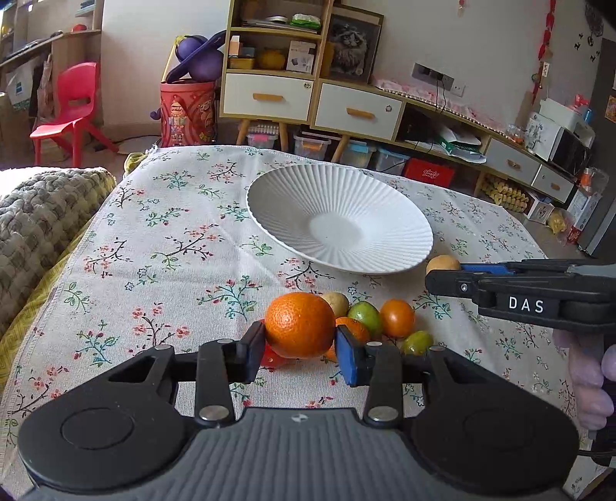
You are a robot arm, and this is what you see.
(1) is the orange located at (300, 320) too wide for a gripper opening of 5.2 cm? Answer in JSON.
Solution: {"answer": false}
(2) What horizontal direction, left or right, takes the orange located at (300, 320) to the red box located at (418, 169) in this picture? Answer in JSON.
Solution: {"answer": "right"}
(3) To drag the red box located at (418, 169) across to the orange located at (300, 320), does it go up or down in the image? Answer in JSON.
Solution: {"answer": "down"}
